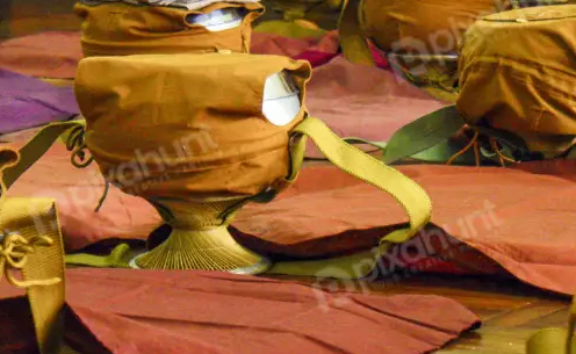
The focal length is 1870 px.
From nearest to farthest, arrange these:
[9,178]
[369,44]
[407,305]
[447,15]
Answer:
[407,305]
[9,178]
[447,15]
[369,44]

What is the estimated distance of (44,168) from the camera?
12.0ft

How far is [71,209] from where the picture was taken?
3129 millimetres

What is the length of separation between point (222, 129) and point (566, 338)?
1.03 m

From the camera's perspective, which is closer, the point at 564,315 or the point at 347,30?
the point at 564,315

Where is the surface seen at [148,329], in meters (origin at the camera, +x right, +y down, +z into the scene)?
(-0.17, 0.19, 2.31)

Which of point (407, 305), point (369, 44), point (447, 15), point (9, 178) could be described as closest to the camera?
point (407, 305)

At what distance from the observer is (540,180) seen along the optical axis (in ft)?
11.1

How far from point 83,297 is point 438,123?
3.85ft

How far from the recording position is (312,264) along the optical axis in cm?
299

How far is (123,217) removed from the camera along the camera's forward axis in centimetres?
316

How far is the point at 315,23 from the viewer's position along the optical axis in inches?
221

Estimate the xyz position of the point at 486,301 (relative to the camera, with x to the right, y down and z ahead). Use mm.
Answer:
(296, 186, 2797)

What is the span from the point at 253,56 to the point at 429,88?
1.56 metres

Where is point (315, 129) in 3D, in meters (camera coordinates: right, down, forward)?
(0.04, -0.07, 2.82)

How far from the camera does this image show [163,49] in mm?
3610

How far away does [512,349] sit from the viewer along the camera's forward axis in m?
2.50

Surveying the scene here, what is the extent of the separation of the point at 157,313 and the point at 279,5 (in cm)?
305

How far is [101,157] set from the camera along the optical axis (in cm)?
283

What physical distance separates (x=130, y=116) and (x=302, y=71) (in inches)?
11.3

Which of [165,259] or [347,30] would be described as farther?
[347,30]

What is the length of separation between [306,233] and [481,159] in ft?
2.14

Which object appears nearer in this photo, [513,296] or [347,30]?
[513,296]
